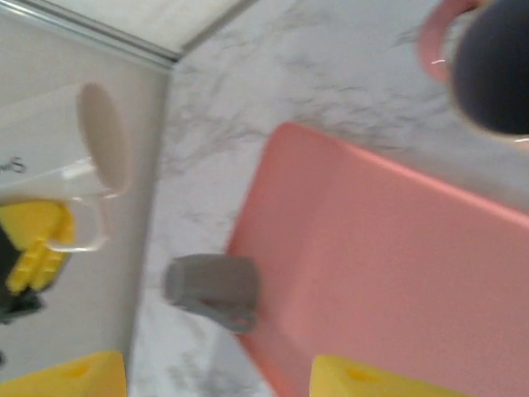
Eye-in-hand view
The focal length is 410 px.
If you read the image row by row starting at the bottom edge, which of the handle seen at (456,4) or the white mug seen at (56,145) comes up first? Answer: the white mug
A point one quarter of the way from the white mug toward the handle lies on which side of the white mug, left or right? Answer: right
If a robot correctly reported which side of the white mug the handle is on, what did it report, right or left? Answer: right
